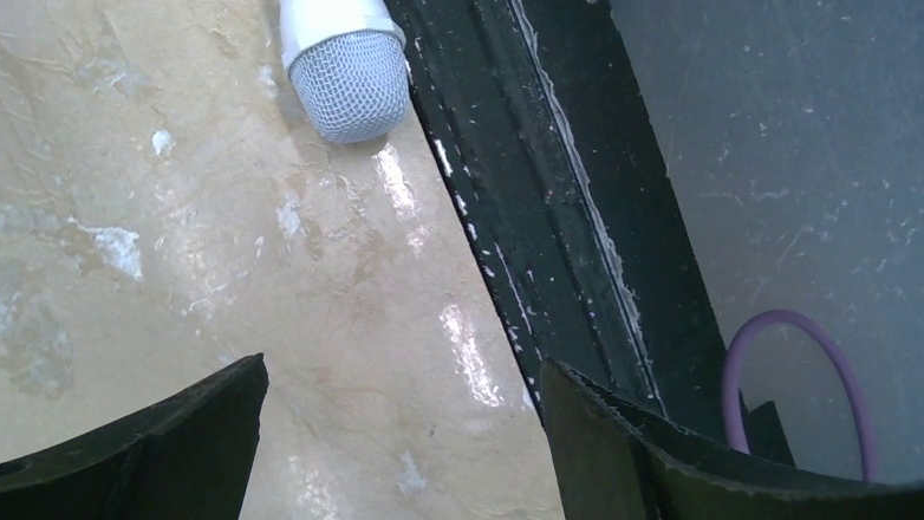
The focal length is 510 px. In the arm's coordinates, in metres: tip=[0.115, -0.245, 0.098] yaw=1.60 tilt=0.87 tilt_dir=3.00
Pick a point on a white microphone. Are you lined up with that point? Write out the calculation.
White microphone: at (340, 34)
Going straight down, the gripper lands at: (373, 342)
Gap right in the picture ~ -0.018 m
Gap up in the picture ~ 0.116 m
Picture right, in the arm's axes = (cos(yaw), sin(yaw)) = (cos(1.60), sin(1.60)) = (-0.029, 1.000)
Picture up, in the arm's axes = (-sin(yaw), cos(yaw)) = (-1.000, -0.029)
Move = gap right * picture right + gap up * picture up = -0.018 * (-0.029, 1.000) + 0.116 * (-1.000, -0.029) = (-0.115, -0.021) m
Goal = tip + move = (0.115, -0.245) + (-0.115, -0.021) = (0.000, -0.266) m
Distance to move = sqrt((-0.115)**2 + (-0.021)**2) = 0.117 m
Lined up (within 0.02 m)? 0.117 >= 0.02, so no
